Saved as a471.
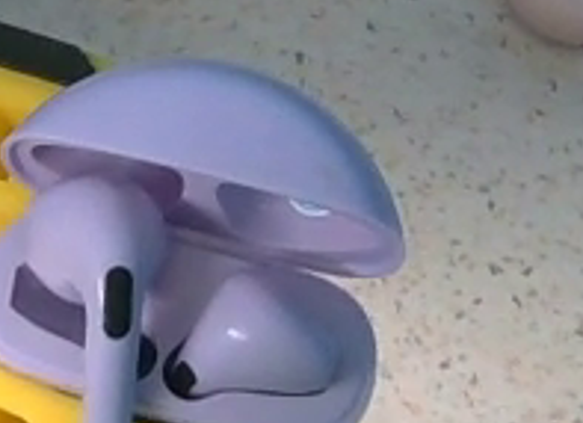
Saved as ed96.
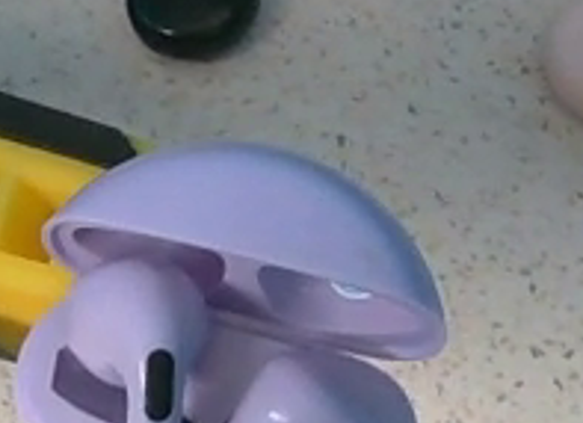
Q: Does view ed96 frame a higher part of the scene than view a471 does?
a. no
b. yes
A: b
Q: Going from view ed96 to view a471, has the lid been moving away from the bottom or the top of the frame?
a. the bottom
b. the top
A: a
